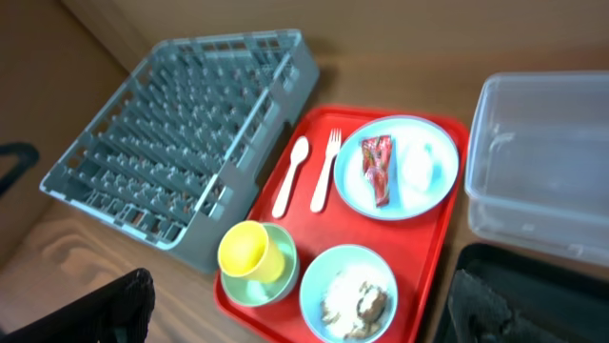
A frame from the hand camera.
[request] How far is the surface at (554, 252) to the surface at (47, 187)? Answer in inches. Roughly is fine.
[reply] The surface at (554, 252) and the surface at (47, 187) are 36 in apart.
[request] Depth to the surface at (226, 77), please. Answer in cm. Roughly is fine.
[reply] The distance between the lens and the surface at (226, 77) is 76 cm.
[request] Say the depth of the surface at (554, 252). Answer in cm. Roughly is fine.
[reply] The surface at (554, 252) sits 35 cm from the camera.
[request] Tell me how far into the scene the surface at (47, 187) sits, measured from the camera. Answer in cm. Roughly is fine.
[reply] The surface at (47, 187) sits 68 cm from the camera.
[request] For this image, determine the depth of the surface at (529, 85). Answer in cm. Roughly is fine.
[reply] The surface at (529, 85) appears at a camera distance of 38 cm.
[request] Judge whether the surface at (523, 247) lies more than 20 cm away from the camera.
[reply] Yes.
